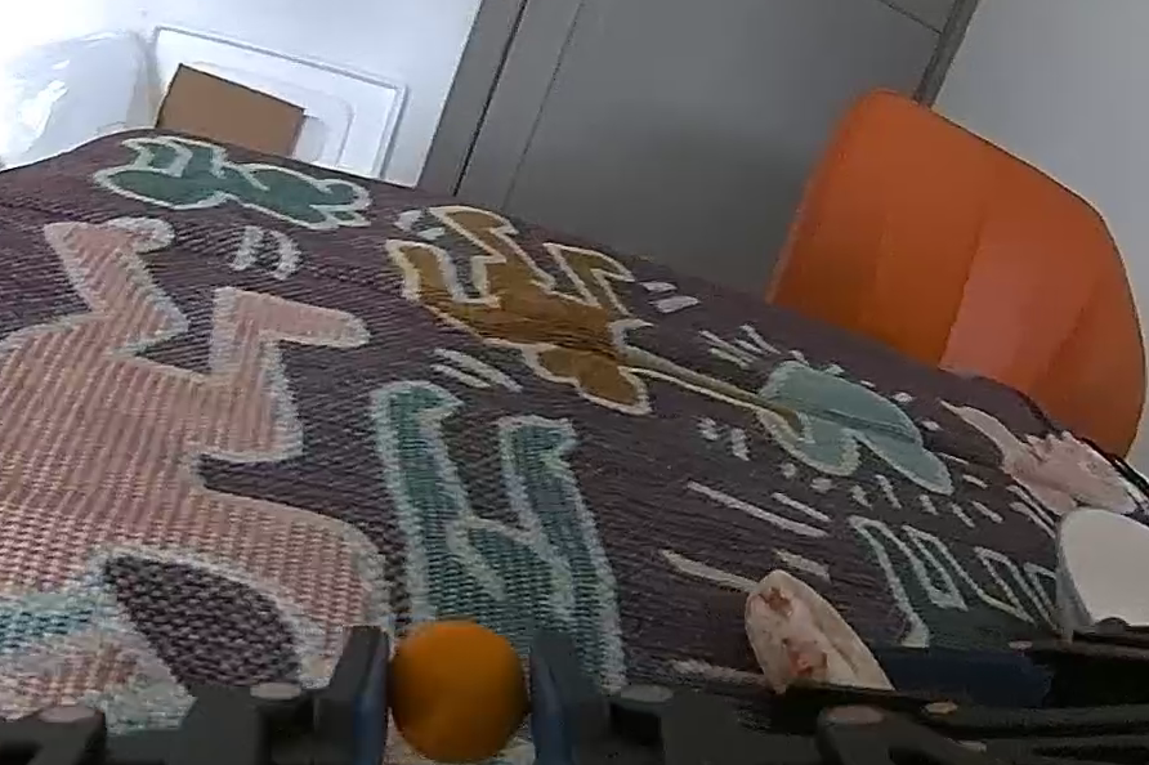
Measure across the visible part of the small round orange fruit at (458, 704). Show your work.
Physical span ≈ 2.0 cm
Endpoints: (448, 621), (466, 761)
Apparent span = sqrt((466 - 448)^2 + (761 - 621)^2) = 141 px
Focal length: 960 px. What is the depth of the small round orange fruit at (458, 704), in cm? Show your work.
Depth = focal length * physical span / apparent span = 960 * 2.0 / 141 = 13.6 cm
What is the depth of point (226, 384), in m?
0.296
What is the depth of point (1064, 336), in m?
0.832
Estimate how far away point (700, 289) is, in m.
0.533
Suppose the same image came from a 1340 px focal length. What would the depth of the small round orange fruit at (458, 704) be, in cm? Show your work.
Depth = focal length * physical span / apparent span = 1340 * 2.0 / 141 = 19.0 cm
